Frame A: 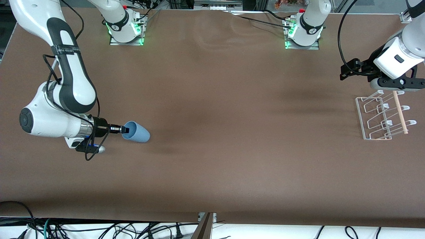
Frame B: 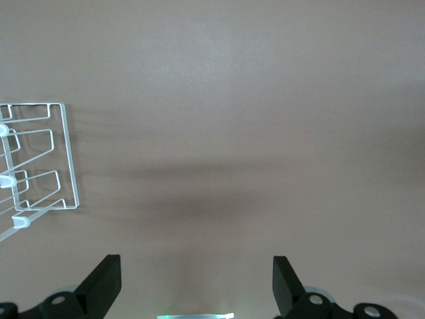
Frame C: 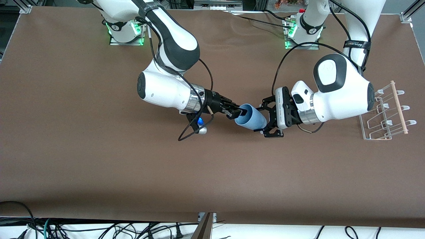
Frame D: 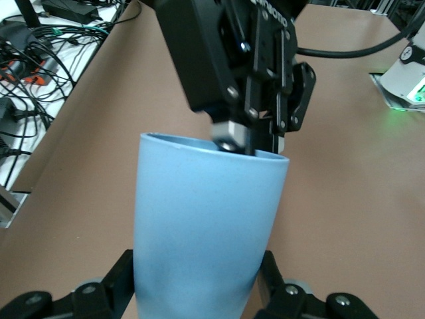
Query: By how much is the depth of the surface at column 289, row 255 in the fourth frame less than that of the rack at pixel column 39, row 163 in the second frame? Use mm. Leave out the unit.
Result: 80
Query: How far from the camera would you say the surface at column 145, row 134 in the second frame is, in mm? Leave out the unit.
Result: 538
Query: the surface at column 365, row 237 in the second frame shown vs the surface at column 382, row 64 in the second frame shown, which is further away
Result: surface at column 365, row 237 in the second frame shown
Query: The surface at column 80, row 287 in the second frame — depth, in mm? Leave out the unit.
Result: 115
